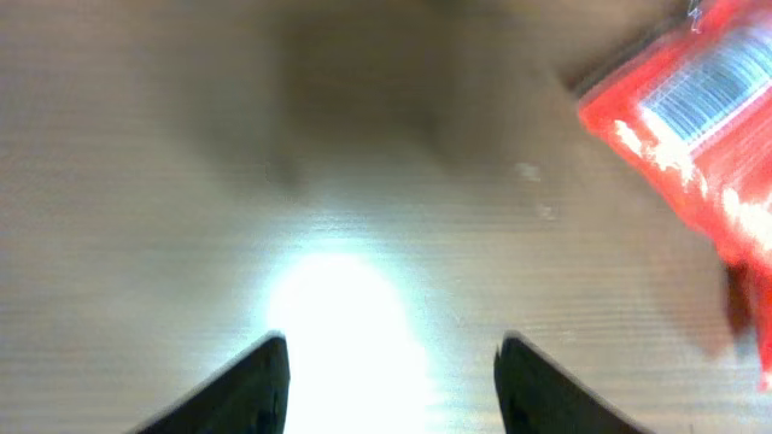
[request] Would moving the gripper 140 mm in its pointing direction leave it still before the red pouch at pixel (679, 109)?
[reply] No.
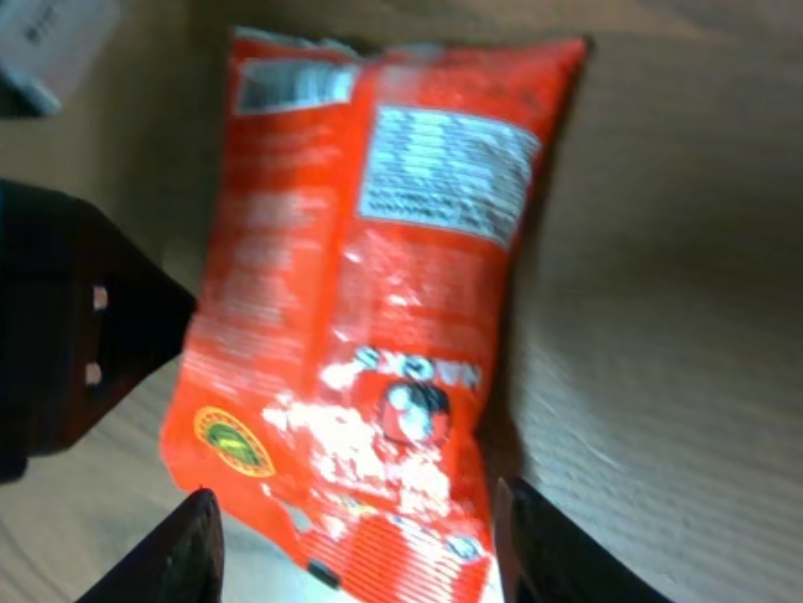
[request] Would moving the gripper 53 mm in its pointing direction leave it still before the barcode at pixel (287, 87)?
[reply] Yes.
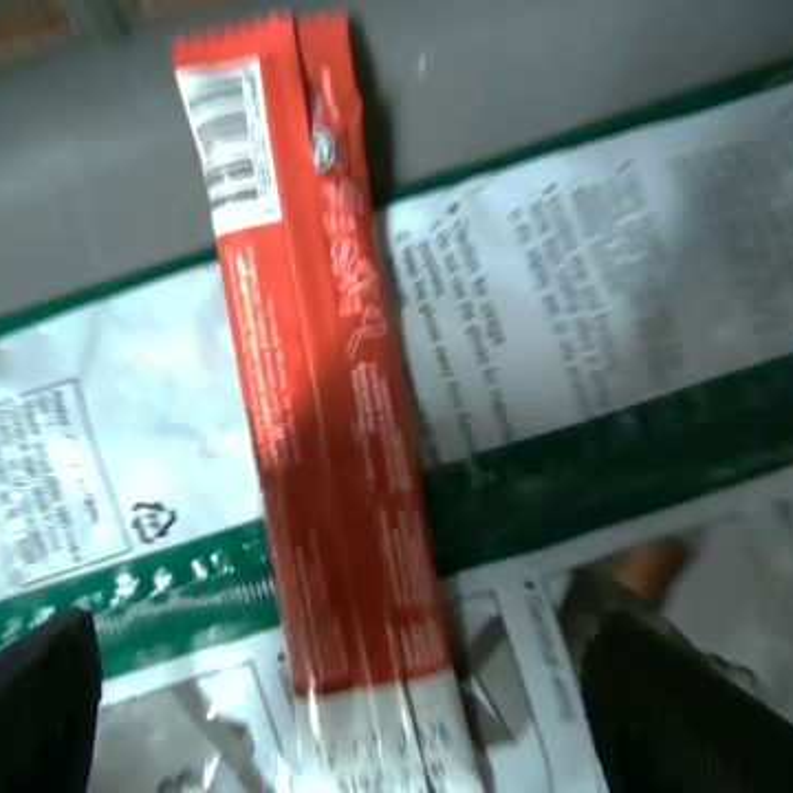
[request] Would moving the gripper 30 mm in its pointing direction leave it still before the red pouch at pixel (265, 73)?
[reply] Yes.
